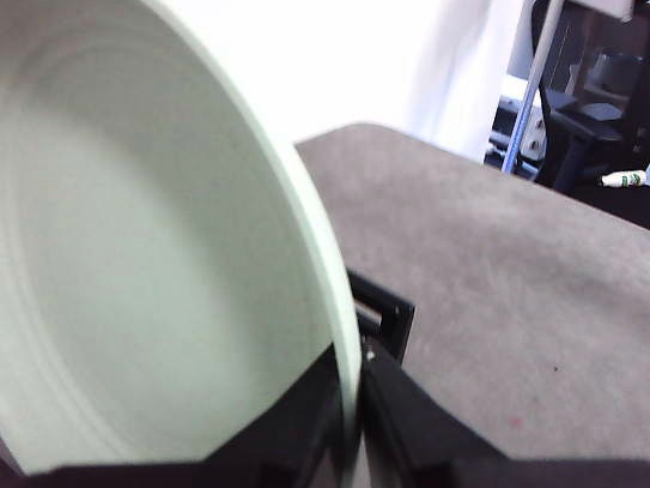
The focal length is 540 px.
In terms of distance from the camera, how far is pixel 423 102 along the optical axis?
1.218 meters

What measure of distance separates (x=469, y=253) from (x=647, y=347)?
222 millimetres

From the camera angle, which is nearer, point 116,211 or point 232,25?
point 116,211

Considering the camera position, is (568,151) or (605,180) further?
(605,180)

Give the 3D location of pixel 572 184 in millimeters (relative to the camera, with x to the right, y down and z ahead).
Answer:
(649, -157, 1398)

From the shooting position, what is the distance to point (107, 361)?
0.197m

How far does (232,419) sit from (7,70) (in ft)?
0.413

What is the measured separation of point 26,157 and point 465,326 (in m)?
0.474

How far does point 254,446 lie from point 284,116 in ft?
2.732

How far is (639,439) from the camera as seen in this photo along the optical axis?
1.536 feet

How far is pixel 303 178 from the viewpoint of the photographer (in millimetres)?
104

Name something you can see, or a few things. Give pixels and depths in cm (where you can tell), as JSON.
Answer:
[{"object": "rack", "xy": [383, 319], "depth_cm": 48.1}, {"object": "green plate", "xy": [141, 259], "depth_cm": 17.7}, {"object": "office chair", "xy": [609, 92]}]

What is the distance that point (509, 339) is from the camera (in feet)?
1.844

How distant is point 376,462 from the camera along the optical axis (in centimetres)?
10.0

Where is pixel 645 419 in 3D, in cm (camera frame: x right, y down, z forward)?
(29.5, 16.1, 48.7)

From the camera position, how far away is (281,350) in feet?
0.515

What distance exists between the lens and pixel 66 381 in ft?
0.680

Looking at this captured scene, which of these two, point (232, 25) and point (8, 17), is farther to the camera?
point (232, 25)
